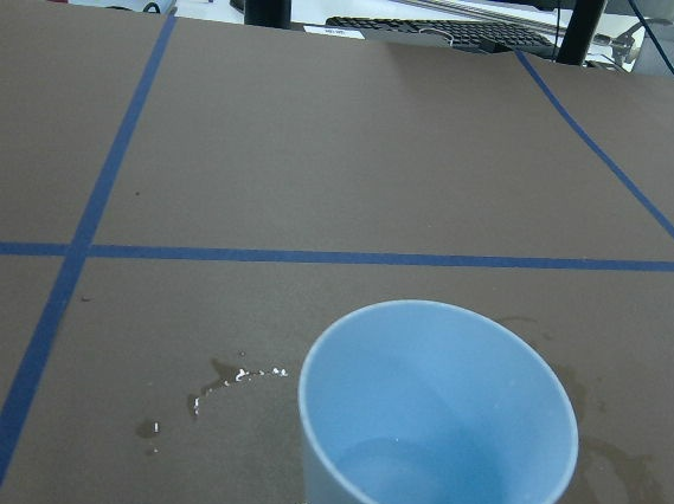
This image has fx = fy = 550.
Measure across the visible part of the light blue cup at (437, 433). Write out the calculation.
Real size ≈ 7.3 cm
Endpoints: (302, 433), (577, 433)
Size in pixels = 577 - 302 = 275 px
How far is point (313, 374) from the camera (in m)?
0.154
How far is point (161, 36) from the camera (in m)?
0.532
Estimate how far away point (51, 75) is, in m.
0.434
